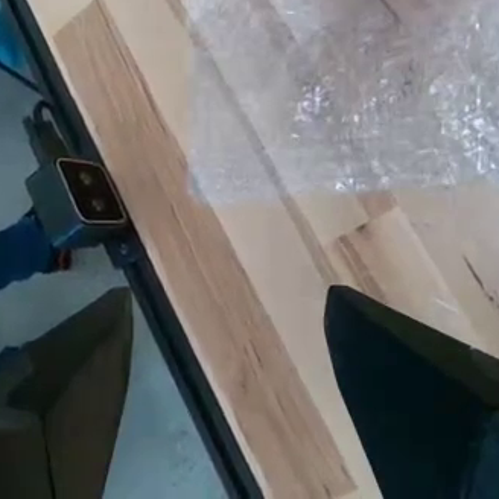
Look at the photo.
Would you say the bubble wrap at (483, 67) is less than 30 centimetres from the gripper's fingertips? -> yes
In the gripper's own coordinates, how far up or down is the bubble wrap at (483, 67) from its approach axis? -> 4.5 centimetres up
